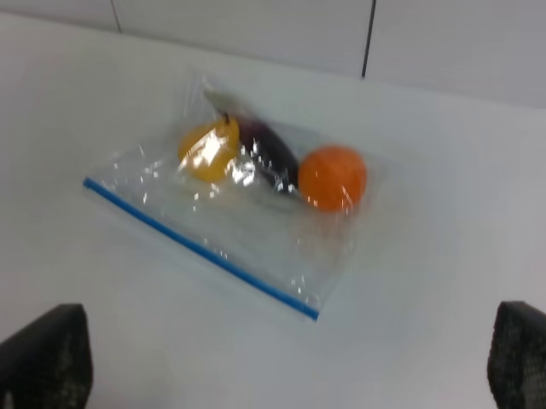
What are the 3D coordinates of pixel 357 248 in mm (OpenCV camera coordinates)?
(90, 42, 533)

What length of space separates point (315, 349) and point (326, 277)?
3.06 inches

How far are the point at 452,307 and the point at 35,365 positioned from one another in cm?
45.2

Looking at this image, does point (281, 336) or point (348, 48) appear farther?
point (348, 48)

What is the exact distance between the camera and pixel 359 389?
446 mm

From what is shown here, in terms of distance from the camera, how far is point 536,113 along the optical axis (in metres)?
0.635

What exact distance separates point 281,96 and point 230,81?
77 millimetres

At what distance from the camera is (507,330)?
112mm

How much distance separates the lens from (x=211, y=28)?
2.317 ft

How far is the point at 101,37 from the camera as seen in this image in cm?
77.2

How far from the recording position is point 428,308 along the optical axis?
0.488m

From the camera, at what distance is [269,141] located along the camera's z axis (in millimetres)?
562

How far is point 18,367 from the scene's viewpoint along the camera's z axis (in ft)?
0.295

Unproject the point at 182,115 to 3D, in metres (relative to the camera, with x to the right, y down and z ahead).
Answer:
(-0.114, -0.120, 0.668)

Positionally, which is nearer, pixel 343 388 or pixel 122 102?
pixel 343 388

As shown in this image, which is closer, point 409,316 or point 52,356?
point 52,356

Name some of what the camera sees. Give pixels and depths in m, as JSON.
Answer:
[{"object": "bag", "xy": [247, 230], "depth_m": 0.558}, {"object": "zipper strip", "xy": [196, 248], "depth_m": 0.535}]

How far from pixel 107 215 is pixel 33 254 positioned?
3.37 inches
